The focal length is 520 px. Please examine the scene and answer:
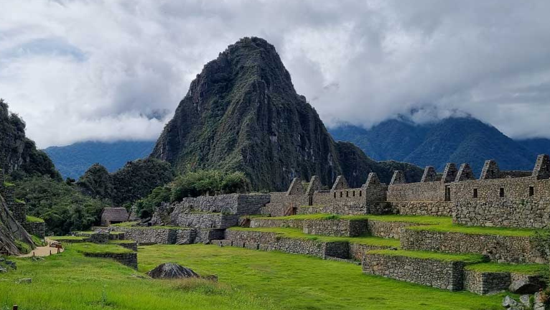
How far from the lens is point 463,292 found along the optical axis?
1761cm

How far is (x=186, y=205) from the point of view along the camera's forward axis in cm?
5739

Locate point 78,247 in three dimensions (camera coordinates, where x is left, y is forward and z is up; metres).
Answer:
(9.28, 23.97, -4.35)

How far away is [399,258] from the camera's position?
20214 mm

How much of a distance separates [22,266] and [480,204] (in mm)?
16590

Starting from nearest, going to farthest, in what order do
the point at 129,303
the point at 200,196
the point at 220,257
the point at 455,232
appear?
the point at 129,303, the point at 455,232, the point at 220,257, the point at 200,196

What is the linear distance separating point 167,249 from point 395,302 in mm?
23811

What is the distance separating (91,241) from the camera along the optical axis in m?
32.7

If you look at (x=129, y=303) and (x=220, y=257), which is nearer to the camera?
(x=129, y=303)

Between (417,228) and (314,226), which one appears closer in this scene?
(417,228)

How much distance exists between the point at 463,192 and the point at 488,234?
3.22 metres

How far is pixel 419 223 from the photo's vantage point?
930 inches

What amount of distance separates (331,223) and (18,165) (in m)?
64.8

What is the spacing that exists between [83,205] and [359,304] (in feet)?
182

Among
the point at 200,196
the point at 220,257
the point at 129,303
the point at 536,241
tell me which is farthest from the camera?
the point at 200,196

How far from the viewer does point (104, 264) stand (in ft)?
58.2

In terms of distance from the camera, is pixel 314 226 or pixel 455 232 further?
pixel 314 226

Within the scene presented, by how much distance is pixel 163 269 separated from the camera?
16844mm

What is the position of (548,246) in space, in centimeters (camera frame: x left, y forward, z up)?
(-794, 1538, -266)

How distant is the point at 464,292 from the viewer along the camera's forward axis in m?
17.6

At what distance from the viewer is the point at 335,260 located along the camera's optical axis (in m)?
26.4

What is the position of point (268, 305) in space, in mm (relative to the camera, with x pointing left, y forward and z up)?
(178, 13555, -3931)

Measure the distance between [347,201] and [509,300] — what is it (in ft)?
53.2
